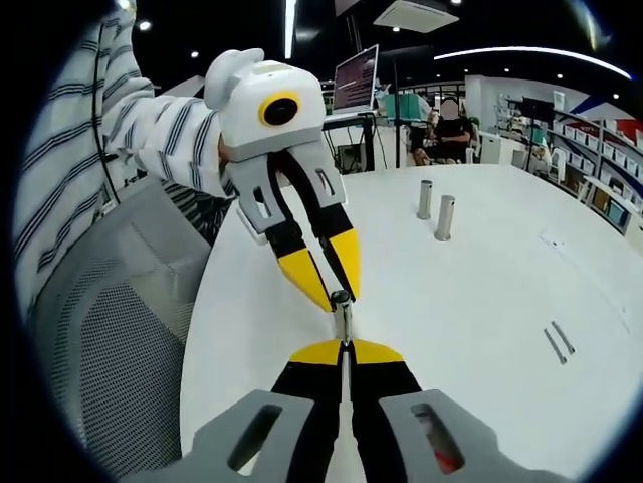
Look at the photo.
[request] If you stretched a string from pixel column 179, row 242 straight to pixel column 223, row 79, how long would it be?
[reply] 280 mm.
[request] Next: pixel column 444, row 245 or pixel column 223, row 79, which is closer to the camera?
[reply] Pixel column 223, row 79.
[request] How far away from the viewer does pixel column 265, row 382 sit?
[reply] 146 mm.
